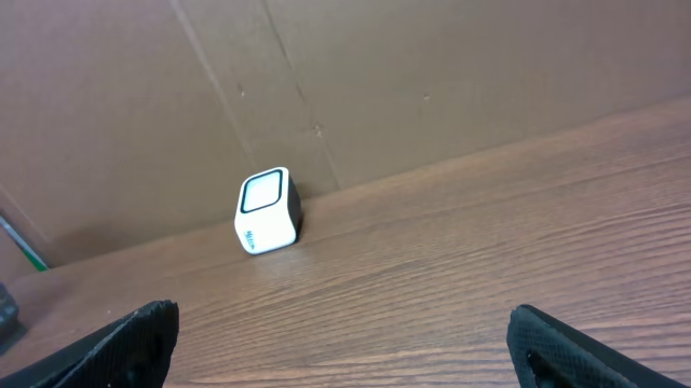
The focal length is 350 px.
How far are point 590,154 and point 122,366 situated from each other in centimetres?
55.1

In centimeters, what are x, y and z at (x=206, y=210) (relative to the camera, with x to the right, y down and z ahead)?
(-28.6, 3.8, 73.6)

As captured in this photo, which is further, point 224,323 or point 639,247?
point 224,323

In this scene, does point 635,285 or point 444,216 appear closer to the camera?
point 635,285

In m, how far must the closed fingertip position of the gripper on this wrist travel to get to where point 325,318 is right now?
0.294

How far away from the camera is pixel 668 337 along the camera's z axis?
0.775 feet

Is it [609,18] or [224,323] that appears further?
[609,18]

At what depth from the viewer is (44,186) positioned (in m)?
0.782

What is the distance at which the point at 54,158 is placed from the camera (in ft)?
2.428

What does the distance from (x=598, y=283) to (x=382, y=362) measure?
19.3cm

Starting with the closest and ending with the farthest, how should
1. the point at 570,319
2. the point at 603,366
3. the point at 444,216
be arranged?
the point at 603,366, the point at 570,319, the point at 444,216

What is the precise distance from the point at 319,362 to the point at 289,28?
1.549ft

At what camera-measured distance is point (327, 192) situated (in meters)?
0.668

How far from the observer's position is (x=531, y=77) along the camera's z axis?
52.2cm

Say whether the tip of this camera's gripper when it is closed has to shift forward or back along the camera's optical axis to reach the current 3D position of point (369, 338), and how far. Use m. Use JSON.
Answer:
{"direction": "forward", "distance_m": 0.231}

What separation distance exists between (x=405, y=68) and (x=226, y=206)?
1.450 feet

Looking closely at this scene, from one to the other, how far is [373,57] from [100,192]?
65.3 cm

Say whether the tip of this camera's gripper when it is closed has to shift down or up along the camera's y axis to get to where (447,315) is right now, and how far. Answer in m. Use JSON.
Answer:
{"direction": "down", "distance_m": 0.077}

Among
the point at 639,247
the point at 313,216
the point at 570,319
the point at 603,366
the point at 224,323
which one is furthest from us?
the point at 313,216

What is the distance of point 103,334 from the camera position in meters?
0.072

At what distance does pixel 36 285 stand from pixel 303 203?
677 mm

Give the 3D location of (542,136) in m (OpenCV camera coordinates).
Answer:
(0.321, -0.090, 0.559)

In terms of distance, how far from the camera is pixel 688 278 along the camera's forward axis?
26.8 centimetres

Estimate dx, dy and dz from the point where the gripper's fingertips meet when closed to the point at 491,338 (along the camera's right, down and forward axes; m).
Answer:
(0.121, 0.084, 0.187)

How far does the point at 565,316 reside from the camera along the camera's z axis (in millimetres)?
276

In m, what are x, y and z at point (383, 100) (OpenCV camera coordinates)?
(0.068, -0.150, 0.573)

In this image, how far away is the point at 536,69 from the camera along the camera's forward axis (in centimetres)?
51.6
